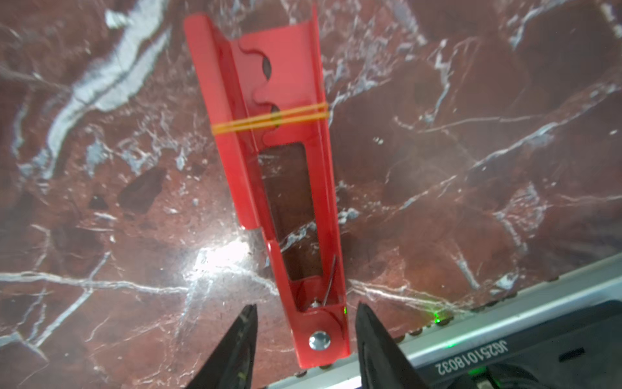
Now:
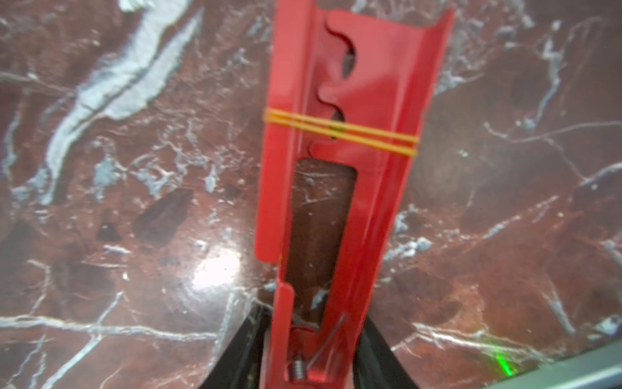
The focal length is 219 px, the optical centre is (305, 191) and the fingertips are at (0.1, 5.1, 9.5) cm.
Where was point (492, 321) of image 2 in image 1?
[412, 278]
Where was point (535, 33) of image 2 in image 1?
[428, 49]
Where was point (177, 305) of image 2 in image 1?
[155, 263]
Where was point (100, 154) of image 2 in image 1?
[92, 138]
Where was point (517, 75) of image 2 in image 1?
[417, 80]
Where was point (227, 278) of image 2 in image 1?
[196, 241]
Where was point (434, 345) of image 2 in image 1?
[367, 298]
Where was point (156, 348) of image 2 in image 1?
[139, 300]
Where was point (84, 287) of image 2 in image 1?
[78, 247]
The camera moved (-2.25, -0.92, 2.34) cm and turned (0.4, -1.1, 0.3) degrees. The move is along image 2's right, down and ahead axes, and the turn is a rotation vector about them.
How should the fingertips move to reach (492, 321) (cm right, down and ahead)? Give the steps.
Same point in image 1: (412, 278)
Lens distortion: small
With the camera's turn undone = (412, 278) rotated by (-0.4, 1.1, -0.3) degrees = (418, 280)
Shift in x = 418 - 492 = -74 px
Pixels from centre = 418 - 305 = 113 px
Depth = (focal length · move right - pixels from centre · move ahead) / shift = (219 · (-2.25) - 113 · 2.34) / (-74) = (-492.75 - 264.42) / (-74) = -757.17 / (-74) = 10.2 cm
Right of the camera ≈ 8.7 cm
Down from the camera ≈ 5.7 cm
Offset = (right, down, depth) - fingertips = (8.7, 5.7, 10.2) - (0.1, 5.1, 9.5) = (8.6, 0.6, 0.7) cm
If I closed now, would that point be between the fingertips? no
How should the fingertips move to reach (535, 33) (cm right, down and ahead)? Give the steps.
Same point in image 1: (428, 49)
Lens distortion: small
With the camera's turn undone = (428, 49) rotated by (-0.4, 1.1, -0.3) degrees = (432, 49)
Shift in x = 432 - 535 = -103 px
Pixels from centre = 432 - 305 = 127 px
Depth = (focal length · move right - pixels from centre · move ahead) / shift = (219 · (-2.25) - 127 · 2.34) / (-103) = (-492.75 - 297.18) / (-103) = -789.93 / (-103) = 7.7 cm
Right of the camera ≈ 8.1 cm
Down from the camera ≈ -5.2 cm
Offset = (right, down, depth) - fingertips = (8.1, -5.2, 7.7) - (0.1, 5.1, 9.5) = (8.0, -10.3, -1.8) cm
If I closed now, would that point be between the fingertips? no
